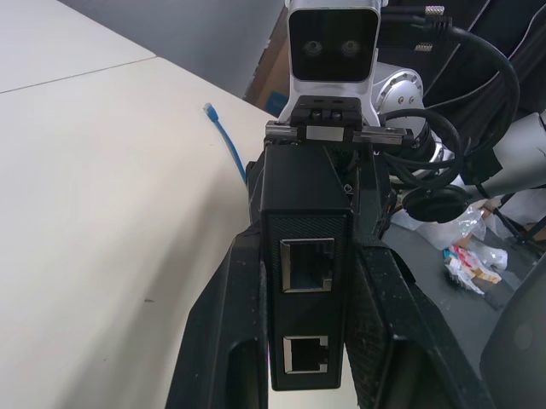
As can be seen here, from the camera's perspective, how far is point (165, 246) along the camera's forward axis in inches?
10.42

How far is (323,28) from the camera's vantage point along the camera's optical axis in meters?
0.146

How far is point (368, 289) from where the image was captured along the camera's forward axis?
0.066 meters

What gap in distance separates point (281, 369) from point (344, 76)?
13.1 cm

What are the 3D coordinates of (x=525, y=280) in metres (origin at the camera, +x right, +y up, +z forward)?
(0.191, -0.057, 0.253)

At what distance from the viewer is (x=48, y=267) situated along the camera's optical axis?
20.8 centimetres

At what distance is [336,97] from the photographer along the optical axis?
0.551ft

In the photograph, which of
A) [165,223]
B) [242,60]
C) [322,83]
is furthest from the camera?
[242,60]

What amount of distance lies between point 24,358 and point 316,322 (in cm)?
16.6

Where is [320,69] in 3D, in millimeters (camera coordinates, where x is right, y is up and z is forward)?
(22, 65, 161)

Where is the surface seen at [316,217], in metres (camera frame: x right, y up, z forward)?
(0.010, -0.003, 0.076)

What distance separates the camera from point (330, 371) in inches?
3.48

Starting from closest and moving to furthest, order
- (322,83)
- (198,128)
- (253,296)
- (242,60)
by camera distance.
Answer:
(253,296) → (322,83) → (198,128) → (242,60)

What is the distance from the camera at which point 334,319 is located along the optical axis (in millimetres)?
81

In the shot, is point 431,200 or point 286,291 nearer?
point 286,291

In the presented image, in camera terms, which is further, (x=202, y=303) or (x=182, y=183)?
(x=182, y=183)

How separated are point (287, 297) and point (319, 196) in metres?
0.025

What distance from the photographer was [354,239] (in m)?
0.079

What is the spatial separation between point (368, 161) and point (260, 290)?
0.109 meters

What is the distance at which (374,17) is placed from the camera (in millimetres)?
139

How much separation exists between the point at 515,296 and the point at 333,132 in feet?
0.694

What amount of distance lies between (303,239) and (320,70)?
11.3 cm
